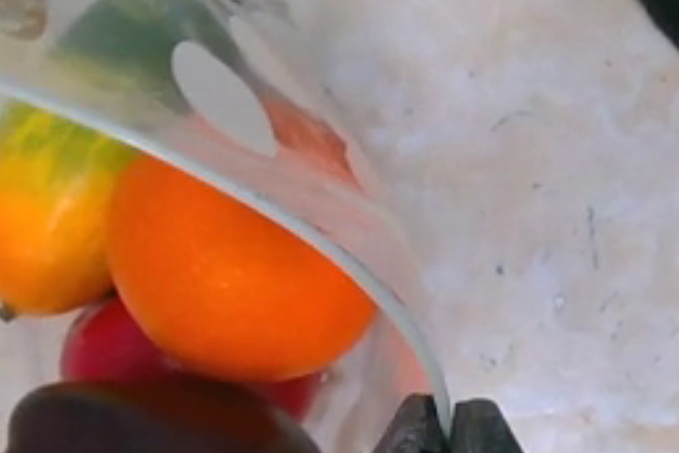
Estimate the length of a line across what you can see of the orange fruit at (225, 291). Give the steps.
Real size ≈ 6.8 cm
Edges: (110, 217), (333, 361)
Size in the image = sqrt((333 - 110)^2 + (361 - 217)^2) = 265 px
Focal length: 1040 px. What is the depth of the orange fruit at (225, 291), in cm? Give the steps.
Distance = focal length * real size / size in the image = 1040 * 6.8 / 265 = 26.7 cm
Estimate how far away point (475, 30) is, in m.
0.396
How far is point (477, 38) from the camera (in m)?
0.396
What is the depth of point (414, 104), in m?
0.391
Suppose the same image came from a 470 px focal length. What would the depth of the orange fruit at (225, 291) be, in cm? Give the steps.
Distance = focal length * real size / size in the image = 470 * 6.8 / 265 = 12.1 cm
